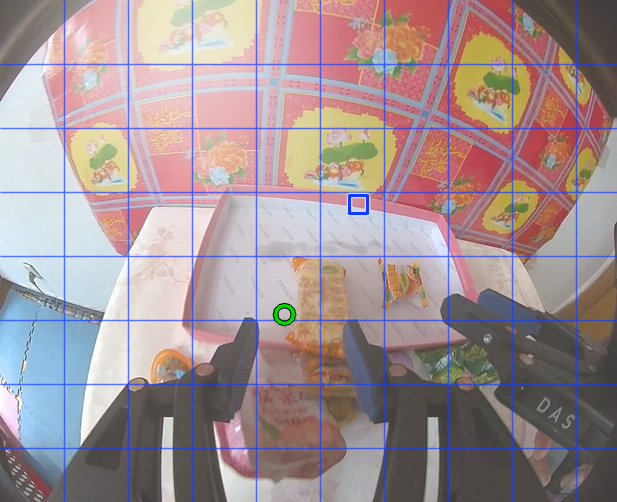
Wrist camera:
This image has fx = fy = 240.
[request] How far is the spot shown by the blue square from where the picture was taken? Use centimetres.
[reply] 27.4 centimetres
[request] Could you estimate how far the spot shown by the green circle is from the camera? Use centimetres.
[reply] 20.4 centimetres
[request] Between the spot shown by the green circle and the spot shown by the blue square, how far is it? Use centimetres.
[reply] 16.0 centimetres
